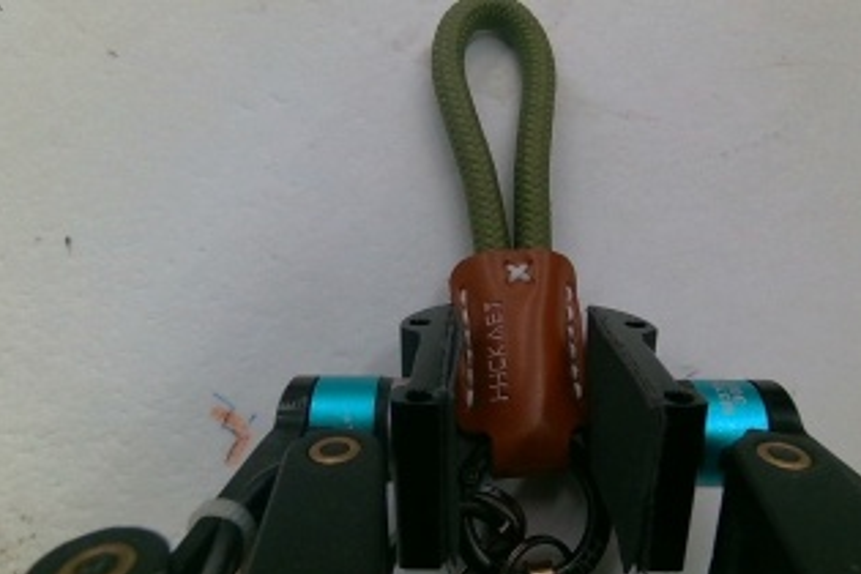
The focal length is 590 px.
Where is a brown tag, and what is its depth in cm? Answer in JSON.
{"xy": [515, 285], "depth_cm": 9.2}
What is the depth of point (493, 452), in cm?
8.7
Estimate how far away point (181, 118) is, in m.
0.129
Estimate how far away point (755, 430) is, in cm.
7.2
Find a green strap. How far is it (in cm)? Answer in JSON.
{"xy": [463, 121], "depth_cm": 12.2}
